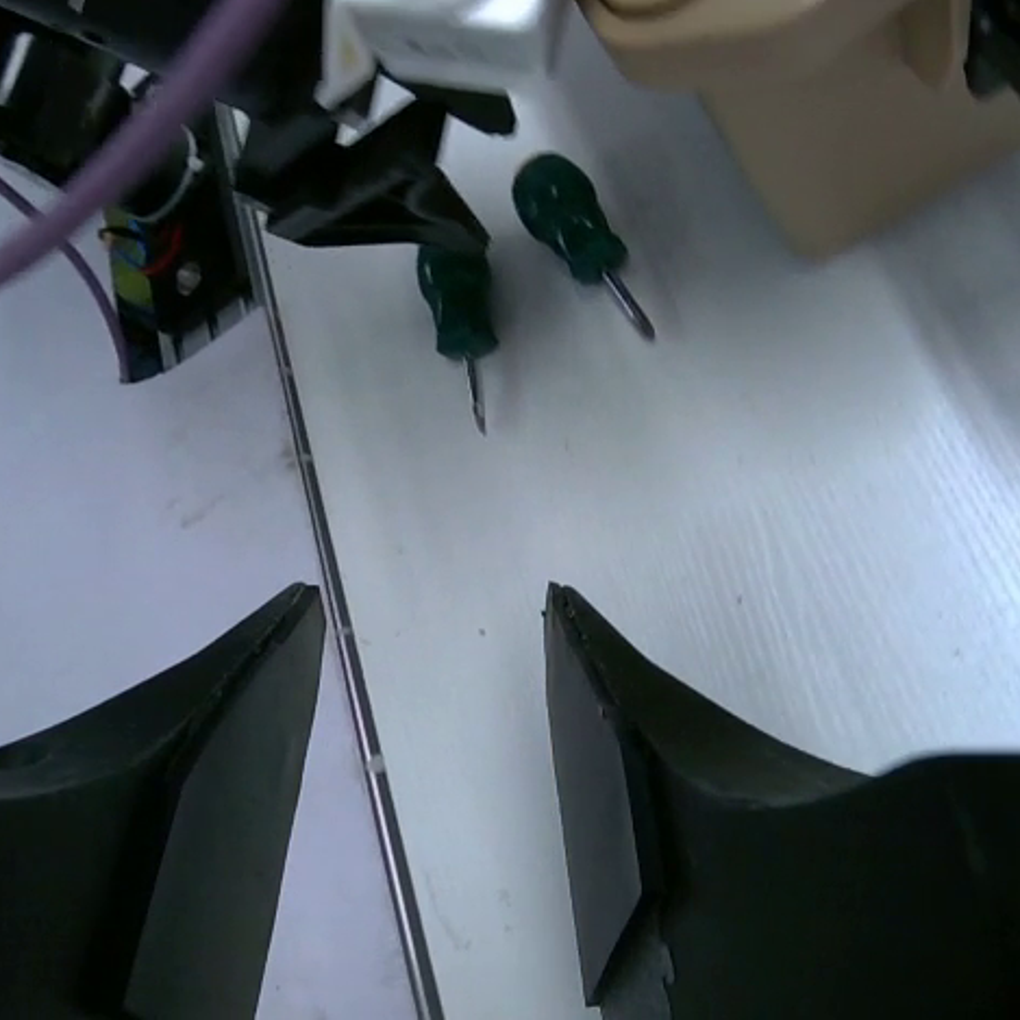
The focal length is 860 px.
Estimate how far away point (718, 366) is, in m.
0.344
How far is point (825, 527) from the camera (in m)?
0.312
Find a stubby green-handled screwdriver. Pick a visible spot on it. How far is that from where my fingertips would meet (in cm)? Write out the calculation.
Where the fingertips would meet: at (431, 606), depth ≈ 14.9 cm
Stubby green-handled screwdriver: at (551, 192), depth ≈ 36.5 cm
Forward = object depth - fingertip depth = 36.5 - 14.9 = 21.6 cm
Right of the fingertips ≈ 4.2 cm
Down from the fingertips ≈ -15.4 cm
Straight-line distance = √(forward² + right² + down²) = √(21.6² + 4.2² + (-15.4)²) = 26.9 cm
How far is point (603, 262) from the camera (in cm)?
36.1
